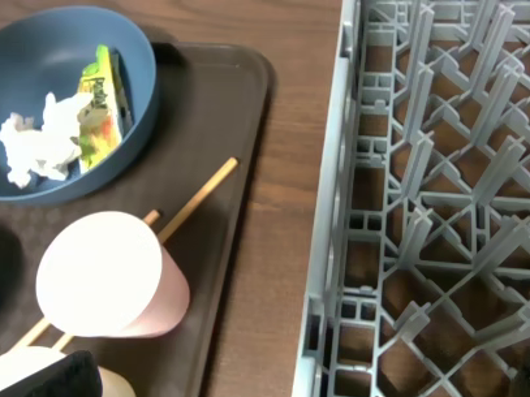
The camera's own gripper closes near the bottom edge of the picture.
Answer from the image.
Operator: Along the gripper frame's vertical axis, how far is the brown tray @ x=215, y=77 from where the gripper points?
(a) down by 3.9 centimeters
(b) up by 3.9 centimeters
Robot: b
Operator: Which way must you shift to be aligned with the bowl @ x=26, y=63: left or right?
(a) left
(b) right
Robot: a
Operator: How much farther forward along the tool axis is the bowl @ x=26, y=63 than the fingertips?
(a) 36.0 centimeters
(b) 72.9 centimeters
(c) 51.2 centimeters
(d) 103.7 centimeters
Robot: a
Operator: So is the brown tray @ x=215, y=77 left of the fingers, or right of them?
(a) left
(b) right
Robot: a
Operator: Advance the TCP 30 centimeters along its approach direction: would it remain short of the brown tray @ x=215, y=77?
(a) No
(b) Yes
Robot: b
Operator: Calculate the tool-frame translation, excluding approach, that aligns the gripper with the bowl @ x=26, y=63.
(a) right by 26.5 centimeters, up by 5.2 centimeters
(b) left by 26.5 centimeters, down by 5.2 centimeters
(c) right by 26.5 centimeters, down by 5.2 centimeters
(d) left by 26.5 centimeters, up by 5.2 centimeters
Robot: d
